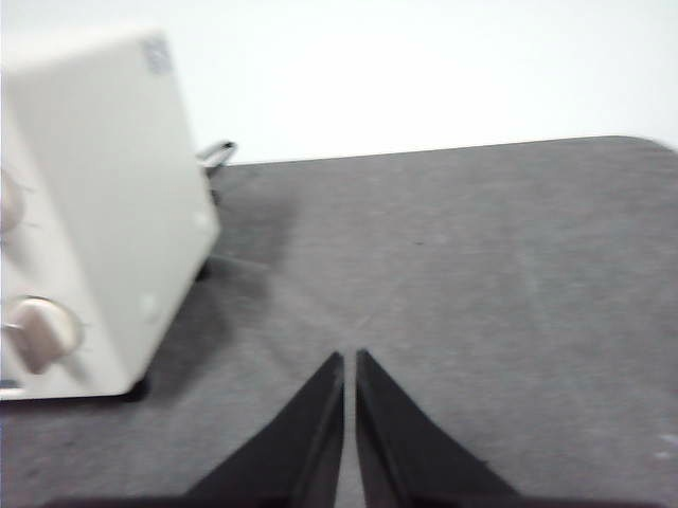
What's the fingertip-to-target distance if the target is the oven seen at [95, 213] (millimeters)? About 177 millimeters.
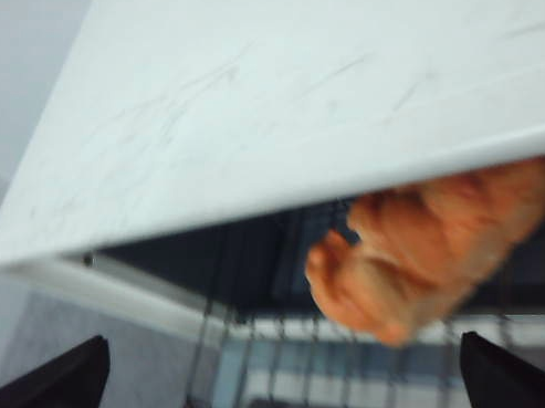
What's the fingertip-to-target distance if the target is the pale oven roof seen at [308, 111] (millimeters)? About 58 millimeters.
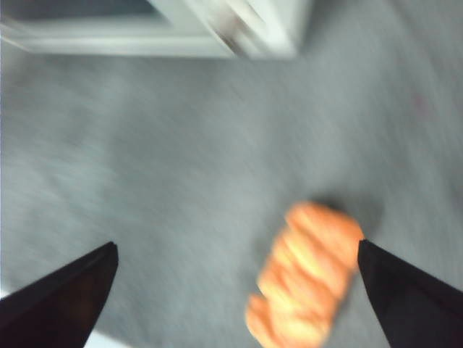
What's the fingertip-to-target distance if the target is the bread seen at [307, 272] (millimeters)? About 125 millimeters.
